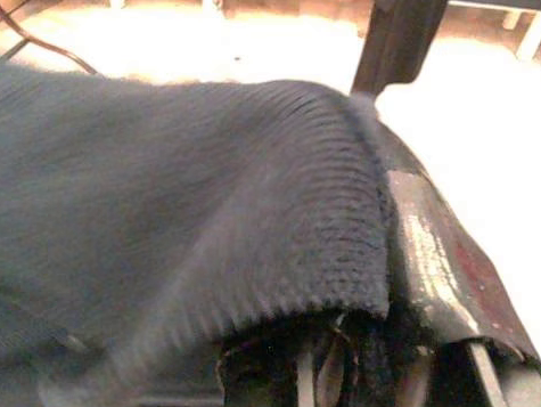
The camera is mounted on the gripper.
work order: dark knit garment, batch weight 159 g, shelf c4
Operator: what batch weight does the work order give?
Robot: 159 g
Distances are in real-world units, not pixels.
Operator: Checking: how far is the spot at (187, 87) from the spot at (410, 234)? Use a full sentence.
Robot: The distance separating the spot at (187, 87) and the spot at (410, 234) is roughly 4 cm.
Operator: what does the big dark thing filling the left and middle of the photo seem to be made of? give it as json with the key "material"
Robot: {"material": "knit fabric"}
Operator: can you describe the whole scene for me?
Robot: a dark blue-grey knit fabric with a ribbed edge covers most of the view, with black parts showing underneath it. at the right is a shiny piece with silver and dark red on it. behind them is a very bright floor with a dark upright post and a thin cable at the upper left.
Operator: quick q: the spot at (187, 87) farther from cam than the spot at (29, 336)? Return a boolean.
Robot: false
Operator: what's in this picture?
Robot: a blurry close-up of a dark blue-grey ribbed knit fabric next to a shiny silver and dark red piece, over a brightly lit floor.
